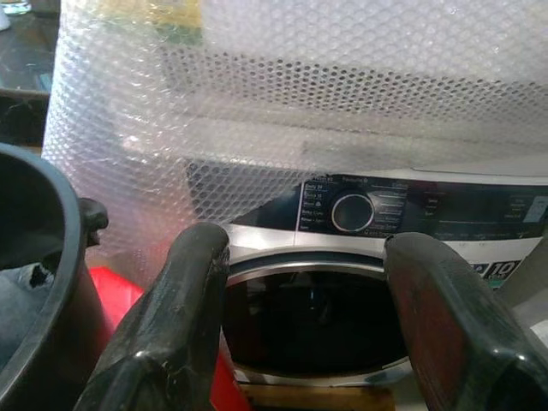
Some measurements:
The z-distance from the camera to the spot at (84, 47) is 9.8 inches.
The control dial at (353, 212) appears at a camera distance of 15.7 inches.
Of the spot at (444, 55) and the spot at (287, 158), nearest the camera position is the spot at (444, 55).
The Euclidean distance from the control dial at (353, 212) to the spot at (156, 155) measures 8.8 inches.
Measured from the camera, the farther of the spot at (145, 259) and the spot at (406, 130) is the spot at (145, 259).
